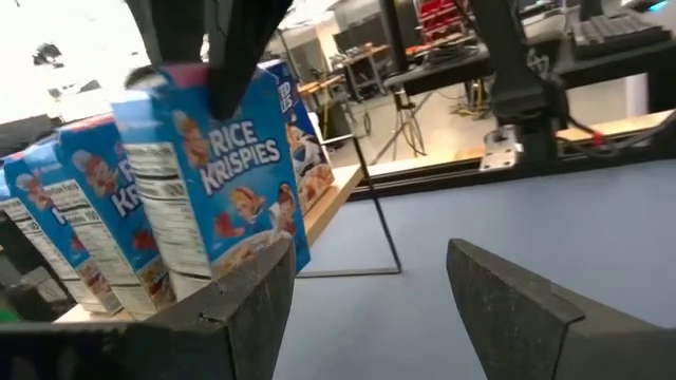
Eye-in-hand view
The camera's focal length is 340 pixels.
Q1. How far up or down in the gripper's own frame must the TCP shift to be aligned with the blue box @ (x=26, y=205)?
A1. Down 1.0 in

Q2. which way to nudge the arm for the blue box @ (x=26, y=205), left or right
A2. Left

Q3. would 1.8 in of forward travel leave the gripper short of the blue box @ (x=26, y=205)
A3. Yes

